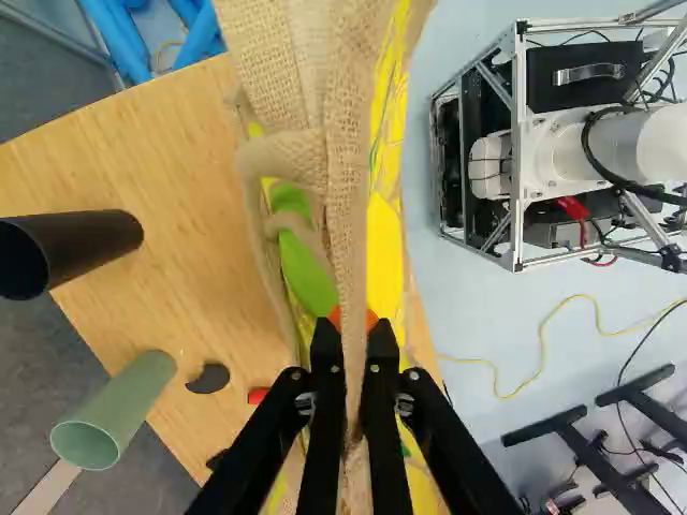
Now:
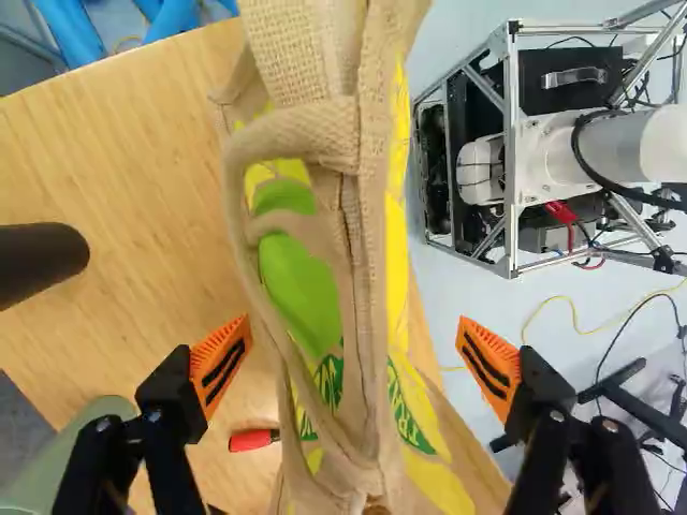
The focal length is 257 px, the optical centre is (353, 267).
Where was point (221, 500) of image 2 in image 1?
hidden
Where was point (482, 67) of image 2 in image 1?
[494, 63]
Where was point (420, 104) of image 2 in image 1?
[438, 98]
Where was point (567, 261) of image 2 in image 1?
[575, 257]
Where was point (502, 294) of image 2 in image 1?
[518, 290]
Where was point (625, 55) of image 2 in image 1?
[645, 49]
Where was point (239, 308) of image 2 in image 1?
[258, 284]
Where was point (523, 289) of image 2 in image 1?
[539, 285]
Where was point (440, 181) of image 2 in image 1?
[456, 175]
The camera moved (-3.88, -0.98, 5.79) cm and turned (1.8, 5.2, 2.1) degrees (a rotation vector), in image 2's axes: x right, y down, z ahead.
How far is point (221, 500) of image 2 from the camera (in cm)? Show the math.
Match in image 1: hidden, so can't triangulate
Estimated depth ~ 46.9 cm
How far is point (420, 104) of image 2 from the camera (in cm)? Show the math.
Match in image 1: (438, 98)
Lens distortion: small
With the camera's turn undone = (438, 98) rotated by (-1.8, -5.2, -2.1) degrees = (406, 111)
Shift in x = 406 - 420 = -14 px
Pixels from centre = 406 - 353 = 53 px
Depth = (focal length * move right - pixels from centre * move ahead) / shift = (257 * (-3.88) - 53 * 5.79) / (-14) = (-997.16 - 306.87) / (-14) = -1304.03 / (-14) = 93.1 cm
